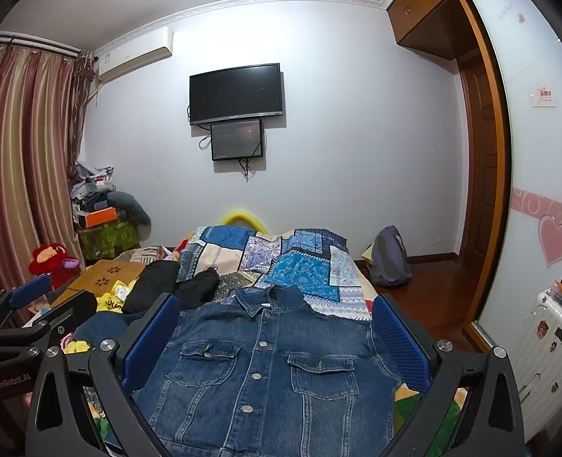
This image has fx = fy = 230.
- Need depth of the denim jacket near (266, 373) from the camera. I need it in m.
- 0.35 m
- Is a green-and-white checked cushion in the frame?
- no
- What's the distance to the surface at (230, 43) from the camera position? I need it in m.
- 1.39 m
